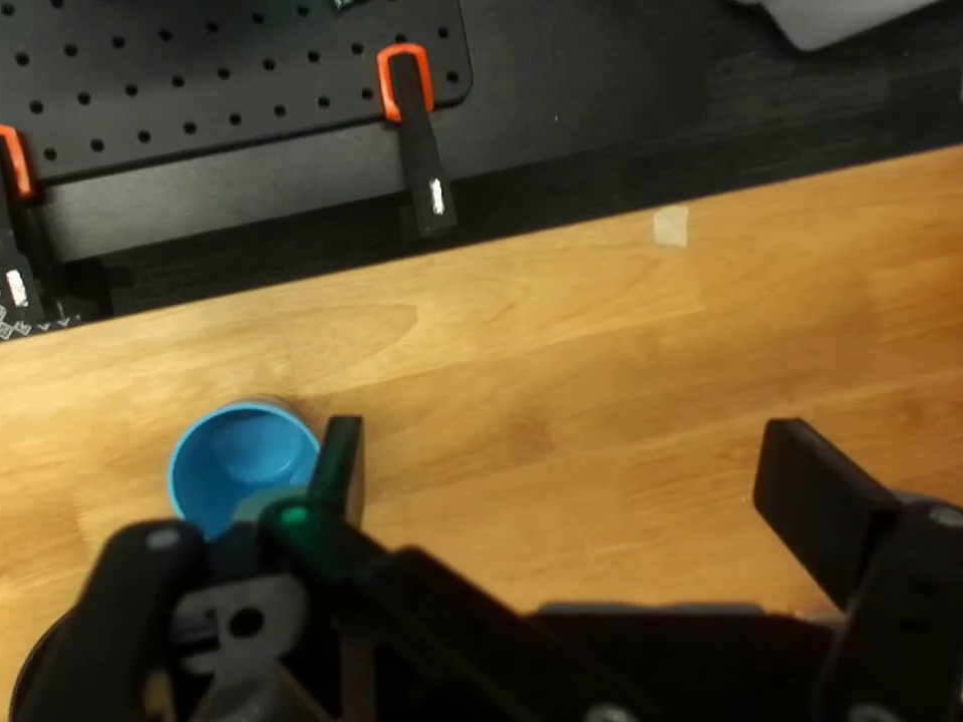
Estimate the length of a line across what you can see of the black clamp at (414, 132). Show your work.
Real span ≈ 11.1 cm
Edge pixels: (398, 45), (433, 235)
Span in pixels = √((433 - 398)² + (235 - 45)²) = 193 px
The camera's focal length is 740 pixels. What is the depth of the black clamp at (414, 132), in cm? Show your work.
Distance from the camera = focal length · real span / span in pixels = 740 · 11.1 / 193 = 42.6 cm
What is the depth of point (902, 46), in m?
1.287
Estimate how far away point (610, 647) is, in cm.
8.8
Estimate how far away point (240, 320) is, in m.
0.439
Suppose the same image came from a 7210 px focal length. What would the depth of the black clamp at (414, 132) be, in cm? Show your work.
Distance from the camera = focal length · real span / span in pixels = 7210 · 11.1 / 193 = 414.7 cm
